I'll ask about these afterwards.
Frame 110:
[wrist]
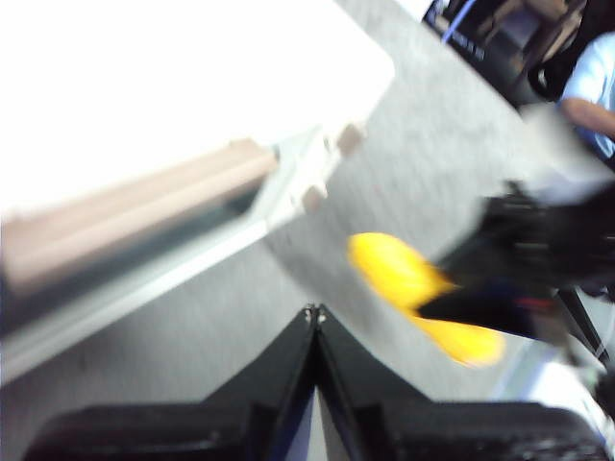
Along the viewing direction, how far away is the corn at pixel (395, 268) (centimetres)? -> 30.0 cm.
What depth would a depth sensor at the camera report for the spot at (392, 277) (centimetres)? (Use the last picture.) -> 30.0 cm.
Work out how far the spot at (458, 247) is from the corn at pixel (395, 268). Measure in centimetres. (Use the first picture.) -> 4.6 cm.
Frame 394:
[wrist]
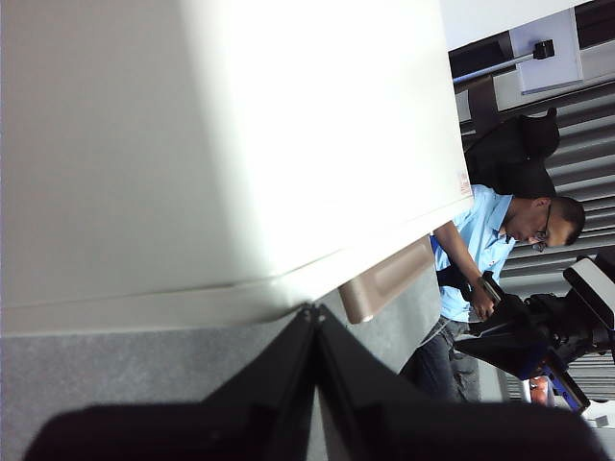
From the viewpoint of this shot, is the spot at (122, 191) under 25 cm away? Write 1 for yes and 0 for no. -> 1
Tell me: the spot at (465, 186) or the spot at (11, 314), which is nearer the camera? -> The spot at (11, 314).
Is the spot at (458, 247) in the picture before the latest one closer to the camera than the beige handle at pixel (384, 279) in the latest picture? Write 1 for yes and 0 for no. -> 0
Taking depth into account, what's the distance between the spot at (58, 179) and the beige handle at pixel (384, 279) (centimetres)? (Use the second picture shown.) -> 15.1 cm.
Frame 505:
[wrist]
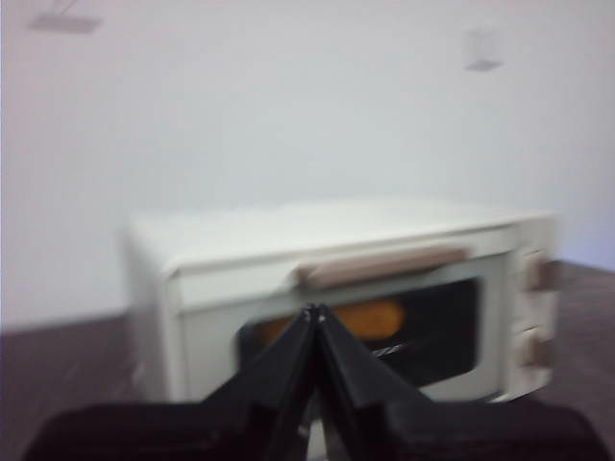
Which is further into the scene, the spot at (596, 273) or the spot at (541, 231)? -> The spot at (596, 273).
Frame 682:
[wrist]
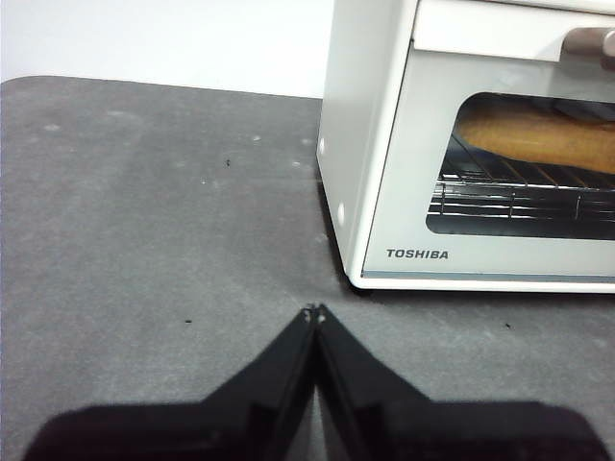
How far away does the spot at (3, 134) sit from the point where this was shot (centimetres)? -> 46.6 cm.
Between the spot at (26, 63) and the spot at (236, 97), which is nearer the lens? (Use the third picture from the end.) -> The spot at (236, 97).
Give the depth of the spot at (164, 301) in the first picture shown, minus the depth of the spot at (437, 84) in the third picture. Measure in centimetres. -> -53.3 cm.
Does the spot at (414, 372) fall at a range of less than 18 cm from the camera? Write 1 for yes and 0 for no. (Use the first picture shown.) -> 0
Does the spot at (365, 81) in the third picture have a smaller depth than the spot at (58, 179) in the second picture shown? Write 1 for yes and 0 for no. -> 0
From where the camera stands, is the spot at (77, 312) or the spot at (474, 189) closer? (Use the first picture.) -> The spot at (77, 312).
